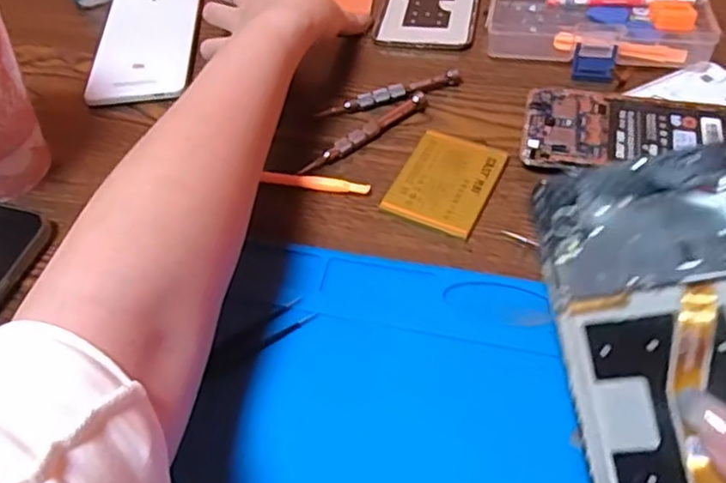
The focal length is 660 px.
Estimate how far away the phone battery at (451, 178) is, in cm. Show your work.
Opposite edges: (465, 140), (422, 226)
Real size across the view ≈ 5.9 cm
Apparent size = √((465 − 422)² + (226 − 140)²) = 96 px
Distance = focal length × real size ÷ apparent size = 660 × 5.9 ÷ 96 = 40.6 cm
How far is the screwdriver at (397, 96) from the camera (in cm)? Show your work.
Opposite edges: (315, 117), (460, 75)
Real size across the view ≈ 10.5 cm
Apparent size = √((460 − 315)² + (117 − 75)²) = 151 px
Distance = focal length × real size ÷ apparent size = 660 × 10.5 ÷ 151 = 45.9 cm
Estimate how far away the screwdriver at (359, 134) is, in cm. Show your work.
Opposite edges: (300, 175), (426, 97)
Real size across the view ≈ 9.7 cm
Apparent size = √((426 − 300)² + (175 − 97)²) = 148 px
Distance = focal length × real size ÷ apparent size = 660 × 9.7 ÷ 148 = 43.3 cm
